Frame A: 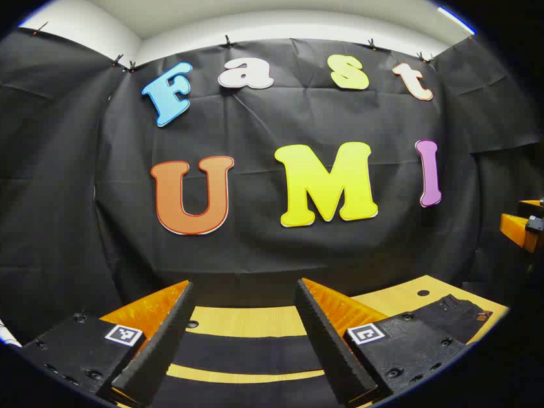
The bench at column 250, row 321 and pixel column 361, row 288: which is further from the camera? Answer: Pixel column 361, row 288.
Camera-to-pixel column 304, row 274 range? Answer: 0.641 m.
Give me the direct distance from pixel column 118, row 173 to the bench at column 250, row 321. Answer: 0.776 m.
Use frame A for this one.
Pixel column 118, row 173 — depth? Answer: 0.630 m.
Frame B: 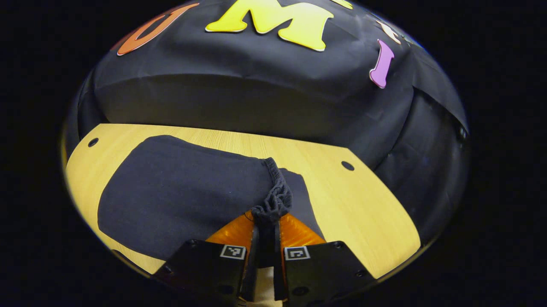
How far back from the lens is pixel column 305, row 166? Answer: 0.332 m.
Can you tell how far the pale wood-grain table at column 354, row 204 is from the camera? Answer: 0.254 m.
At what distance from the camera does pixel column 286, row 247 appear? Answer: 0.070 m.
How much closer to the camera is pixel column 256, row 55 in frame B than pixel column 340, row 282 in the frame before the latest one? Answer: 0.411 m.
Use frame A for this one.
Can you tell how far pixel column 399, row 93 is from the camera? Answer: 0.685 m.
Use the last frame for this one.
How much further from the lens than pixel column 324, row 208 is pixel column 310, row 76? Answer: 0.069 m.
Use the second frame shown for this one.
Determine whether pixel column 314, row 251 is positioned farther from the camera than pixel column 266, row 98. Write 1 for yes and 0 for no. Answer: 0
